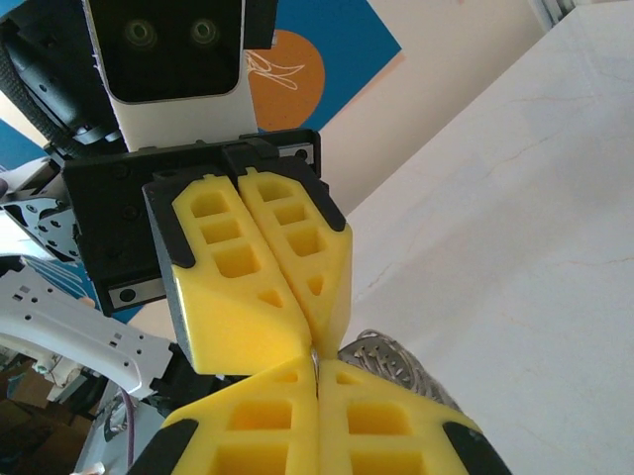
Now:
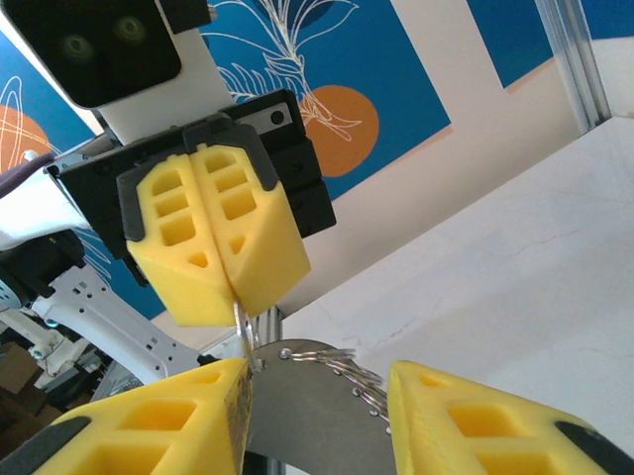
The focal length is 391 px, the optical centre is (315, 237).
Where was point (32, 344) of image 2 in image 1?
[34, 360]
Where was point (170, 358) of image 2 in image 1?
[139, 352]
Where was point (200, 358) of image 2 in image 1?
[172, 346]
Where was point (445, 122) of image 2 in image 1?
[395, 49]
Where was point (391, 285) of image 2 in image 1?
[365, 234]
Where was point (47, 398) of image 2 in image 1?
[68, 407]
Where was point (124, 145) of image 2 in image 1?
moved
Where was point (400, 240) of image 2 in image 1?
[372, 187]
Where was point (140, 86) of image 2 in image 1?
moved
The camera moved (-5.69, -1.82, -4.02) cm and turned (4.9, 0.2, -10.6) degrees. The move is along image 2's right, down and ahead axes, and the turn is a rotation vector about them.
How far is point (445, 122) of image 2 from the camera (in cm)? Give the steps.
Match in image 1: (395, 49)
Lens distortion: small
Corrected for the turn = (395, 49) rotated by (-4.9, -0.2, 10.6) degrees = (420, 105)
Parallax in x = 420 - 445 = -25 px
Pixels from centre = 420 - 315 = 105 px
Depth = (focal length · move right - pixels from centre · move ahead) / parallax = (391 · (-5.69) - 105 · (-4.02)) / (-25) = (-2224.79 - (-422.1)) / (-25) = -1802.69 / (-25) = 72.1 cm
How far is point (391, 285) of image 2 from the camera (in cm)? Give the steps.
Match in image 1: (365, 234)
Lens distortion: small
Corrected for the turn = (365, 234) rotated by (-4.9, -0.2, 10.6) degrees = (360, 276)
Parallax in x = 360 - 391 = -31 px
Pixels from centre = 360 - 315 = 45 px
Depth = (focal length · move right - pixels from centre · move ahead) / parallax = (391 · (-5.69) - 45 · (-4.02)) / (-31) = (-2224.79 - (-180.9)) / (-31) = -2043.89 / (-31) = 65.9 cm
